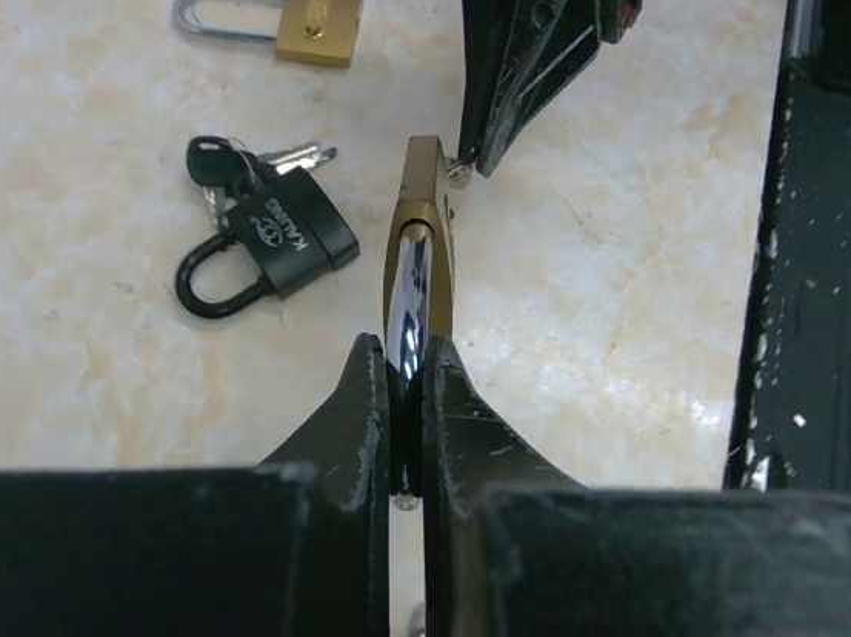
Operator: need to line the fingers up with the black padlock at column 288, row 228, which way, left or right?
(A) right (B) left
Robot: (B) left
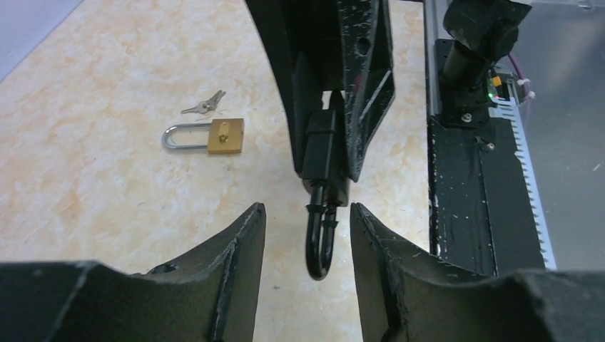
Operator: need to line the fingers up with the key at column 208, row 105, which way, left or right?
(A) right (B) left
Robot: (B) left
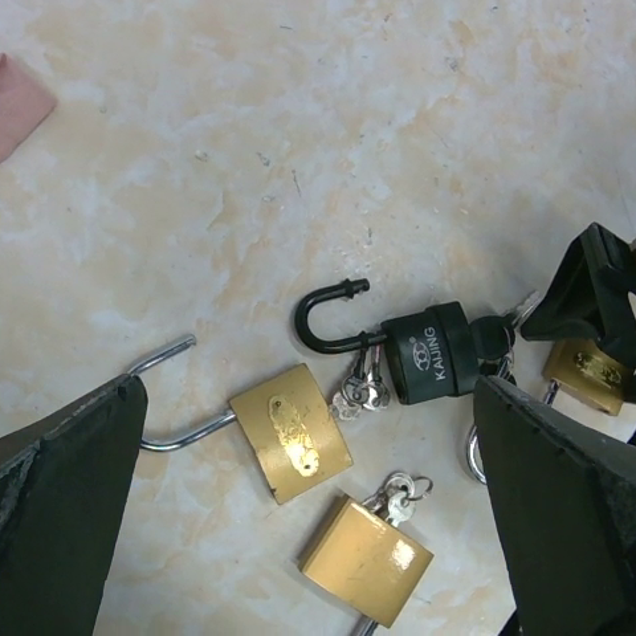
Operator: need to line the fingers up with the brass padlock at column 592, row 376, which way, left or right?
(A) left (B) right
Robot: (B) right
